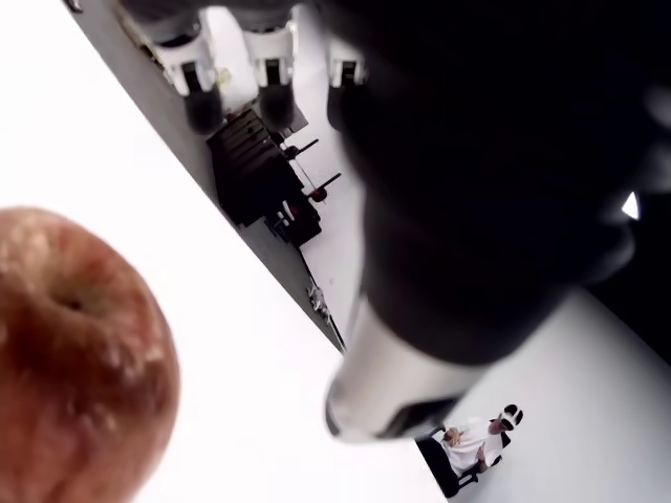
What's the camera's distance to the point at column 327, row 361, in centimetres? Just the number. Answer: 55.9
